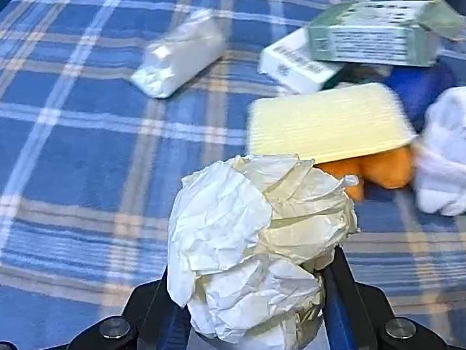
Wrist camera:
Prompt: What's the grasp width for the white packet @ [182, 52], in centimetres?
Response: 3.4 cm

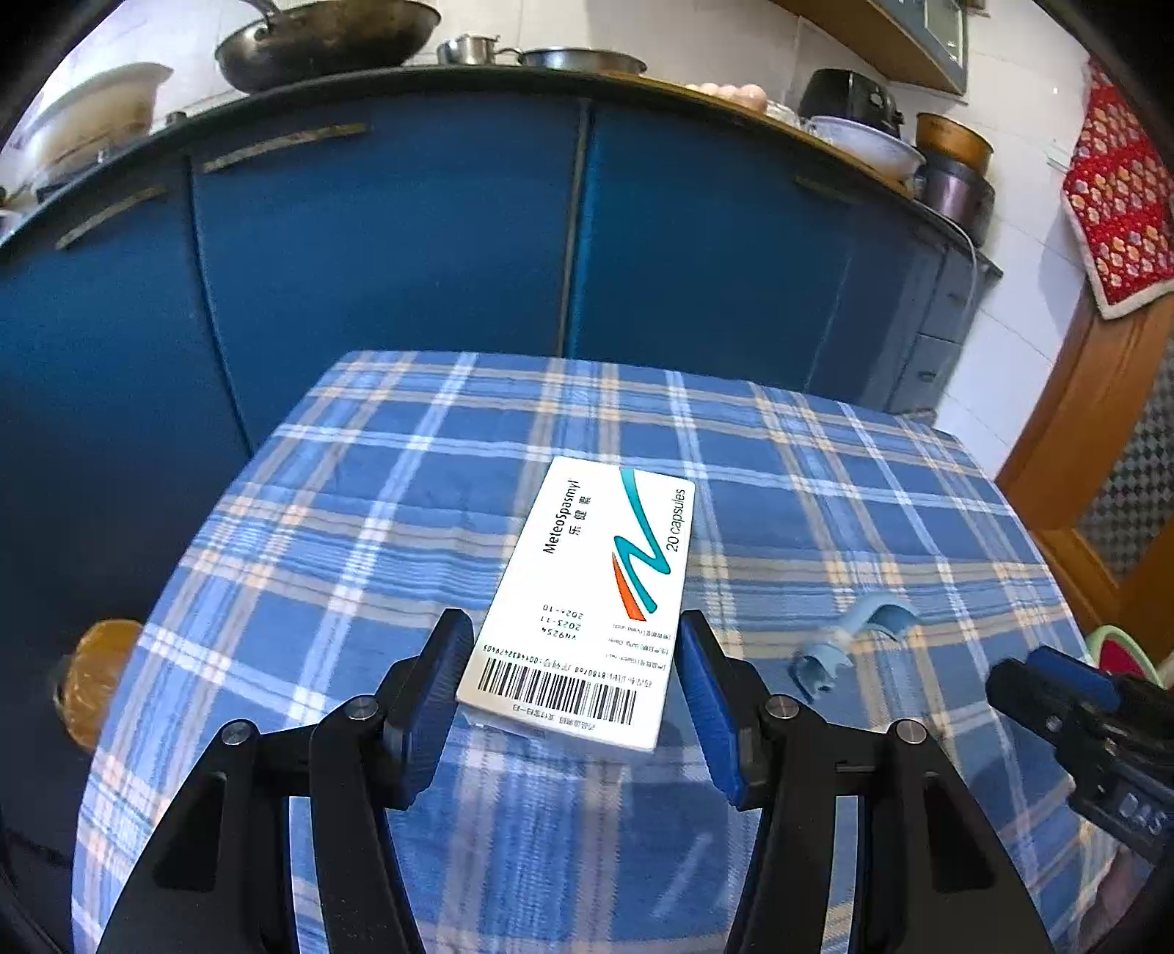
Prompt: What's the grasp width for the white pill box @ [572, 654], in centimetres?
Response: 4.7 cm

